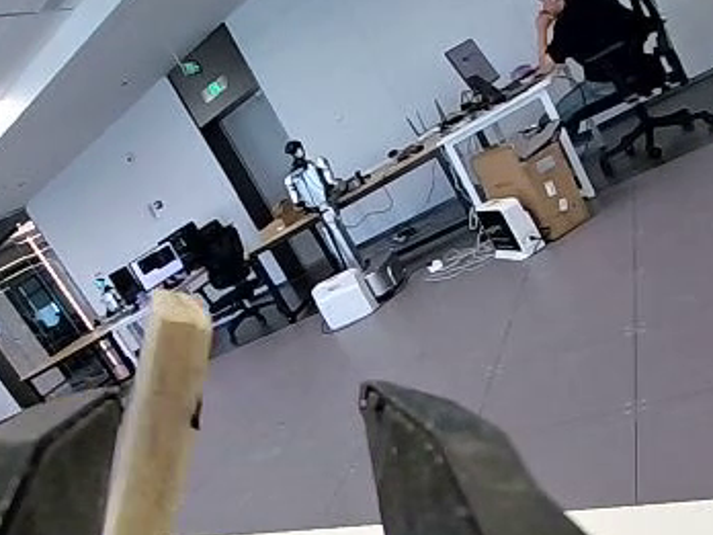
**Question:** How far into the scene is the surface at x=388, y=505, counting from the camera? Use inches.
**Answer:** I'd say 3.5 inches.

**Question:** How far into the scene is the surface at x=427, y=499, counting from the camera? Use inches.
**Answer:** I'd say 2.9 inches.

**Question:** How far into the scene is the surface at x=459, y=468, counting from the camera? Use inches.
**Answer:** I'd say 2.7 inches.

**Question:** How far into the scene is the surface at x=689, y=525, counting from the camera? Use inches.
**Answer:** I'd say 15.6 inches.

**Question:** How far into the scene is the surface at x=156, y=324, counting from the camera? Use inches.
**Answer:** I'd say 4.4 inches.

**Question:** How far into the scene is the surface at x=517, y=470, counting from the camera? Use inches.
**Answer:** I'd say 2.8 inches.

